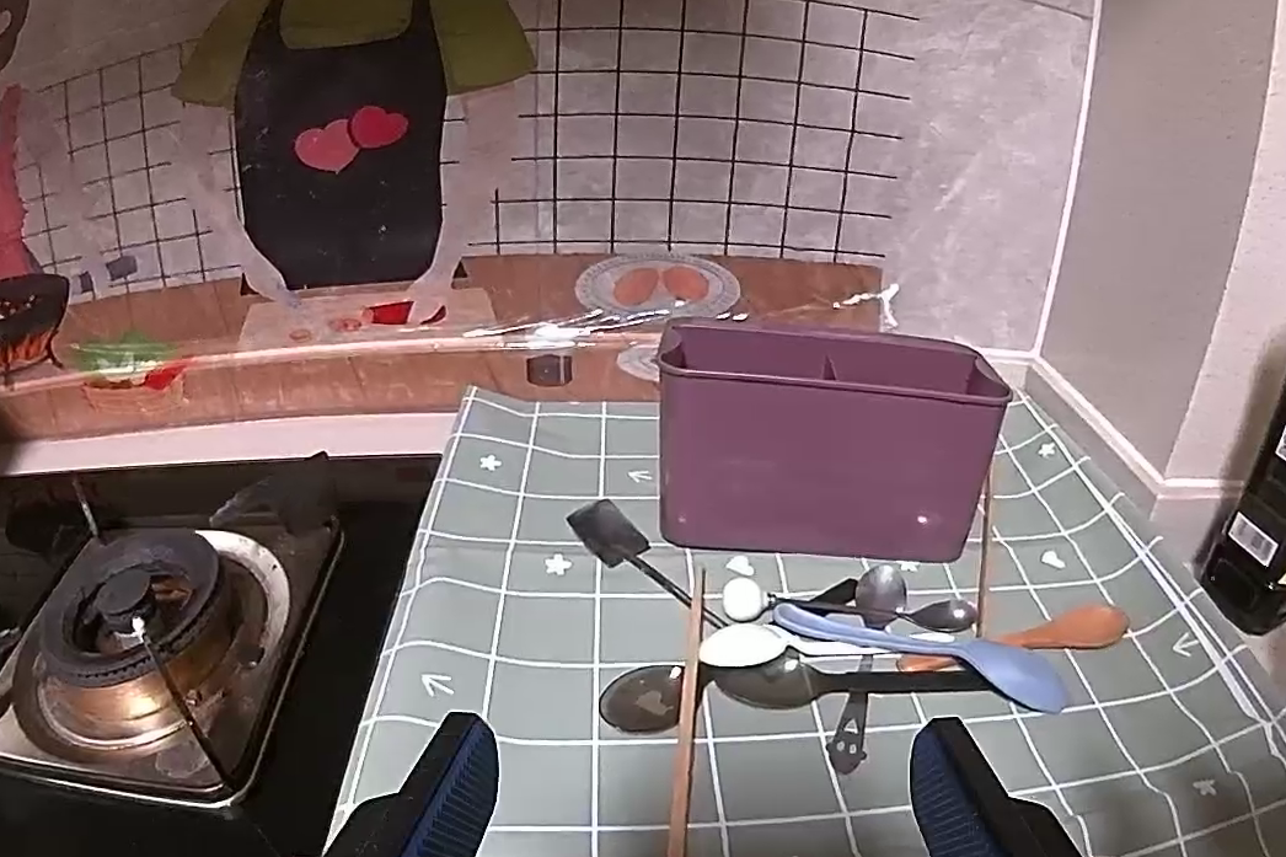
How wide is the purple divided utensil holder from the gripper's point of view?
179 millimetres.

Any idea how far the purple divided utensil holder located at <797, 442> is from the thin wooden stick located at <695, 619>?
105 millimetres.

